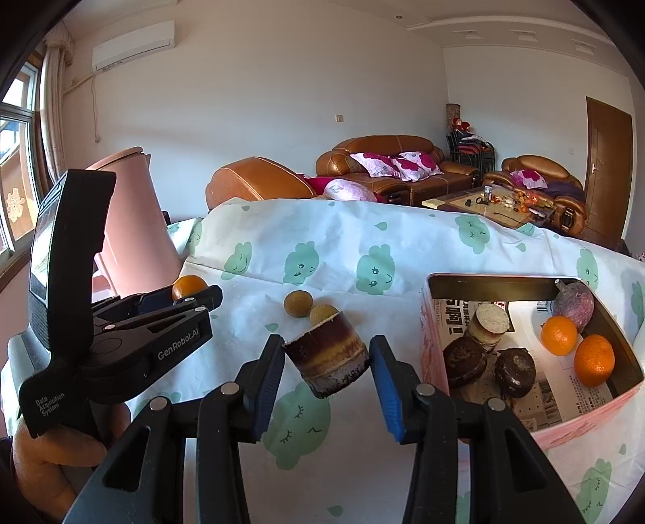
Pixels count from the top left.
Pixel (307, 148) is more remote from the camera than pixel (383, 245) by 2.1 metres.
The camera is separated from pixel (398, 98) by 2.7 metres.
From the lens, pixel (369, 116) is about 2.6 metres away.
